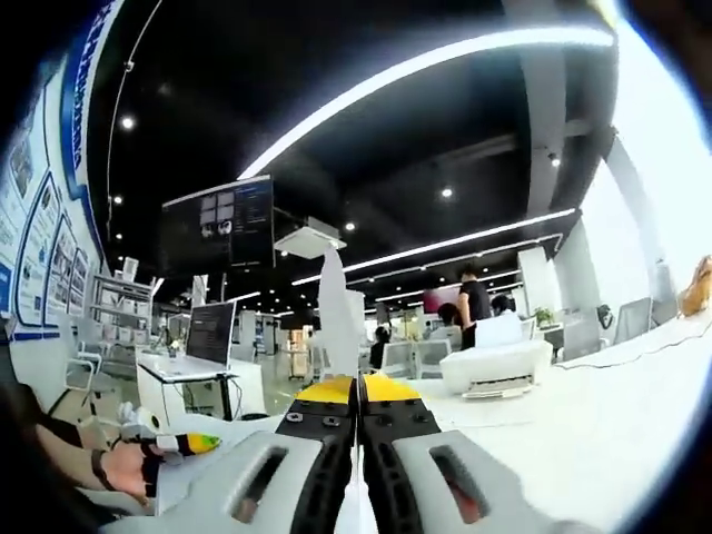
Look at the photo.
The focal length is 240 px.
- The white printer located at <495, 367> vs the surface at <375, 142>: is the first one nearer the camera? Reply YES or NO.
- YES
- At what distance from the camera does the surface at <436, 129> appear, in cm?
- 203.7 cm
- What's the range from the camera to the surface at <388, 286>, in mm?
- 6039 mm
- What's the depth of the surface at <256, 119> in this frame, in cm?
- 181.3 cm
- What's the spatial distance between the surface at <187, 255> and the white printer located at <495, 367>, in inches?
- 49.3 in
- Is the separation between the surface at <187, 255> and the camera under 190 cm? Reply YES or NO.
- YES
